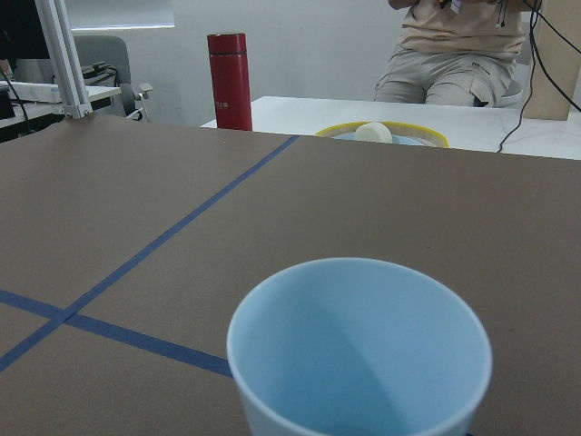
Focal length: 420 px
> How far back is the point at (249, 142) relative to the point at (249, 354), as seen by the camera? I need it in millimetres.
Roughly 439 mm
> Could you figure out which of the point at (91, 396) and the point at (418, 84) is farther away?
The point at (418, 84)
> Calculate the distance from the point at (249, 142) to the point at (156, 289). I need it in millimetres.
Roughly 323 mm
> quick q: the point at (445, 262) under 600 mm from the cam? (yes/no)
Yes
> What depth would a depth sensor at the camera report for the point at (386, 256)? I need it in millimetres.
Roughly 317 mm
